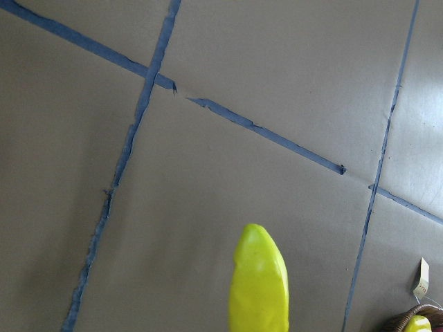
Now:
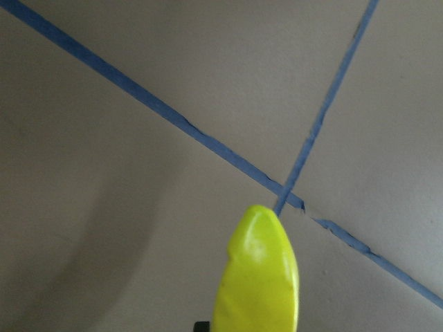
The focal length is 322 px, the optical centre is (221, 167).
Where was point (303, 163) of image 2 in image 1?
[166, 42]
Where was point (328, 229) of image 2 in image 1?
[206, 107]
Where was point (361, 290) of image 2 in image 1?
[251, 161]
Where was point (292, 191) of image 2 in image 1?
[160, 73]
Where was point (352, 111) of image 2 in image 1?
out of view
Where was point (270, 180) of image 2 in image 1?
[133, 62]
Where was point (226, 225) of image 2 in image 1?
[93, 112]
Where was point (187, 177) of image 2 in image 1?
[32, 66]
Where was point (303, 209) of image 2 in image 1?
[175, 89]
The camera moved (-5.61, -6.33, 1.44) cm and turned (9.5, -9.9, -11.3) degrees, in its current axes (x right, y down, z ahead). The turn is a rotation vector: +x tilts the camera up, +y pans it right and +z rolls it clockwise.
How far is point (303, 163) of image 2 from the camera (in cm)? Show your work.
Match in image 1: (166, 42)
Lens distortion: small
With the camera's turn undone = (166, 42) rotated by (-9.5, 9.9, 11.3) degrees = (242, 98)
Shift in y = 98 − 163 = -65 px
Pixels from centre = 98 − 167 = -69 px
Depth = (focal length × move down − pixels from centre × move ahead) / shift = (322 × (-6.33) − (-69) × 1.44) / (-65) = (-2038.26 − (-99.36)) / (-65) = -1938.9 / (-65) = 29.8 cm
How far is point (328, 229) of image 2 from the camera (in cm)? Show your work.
Match in image 1: (206, 107)
Lens distortion: small
With the camera's turn undone = (206, 107) rotated by (-9.5, 9.9, 11.3) degrees = (268, 164)
Shift in y = 164 − 229 = -65 px
Pixels from centre = 164 − 167 = -3 px
Depth = (focal length × move down − pixels from centre × move ahead) / shift = (322 × (-6.33) − (-3) × 1.44) / (-65) = (-2038.26 − (-4.32)) / (-65) = -2033.94 / (-65) = 31.3 cm
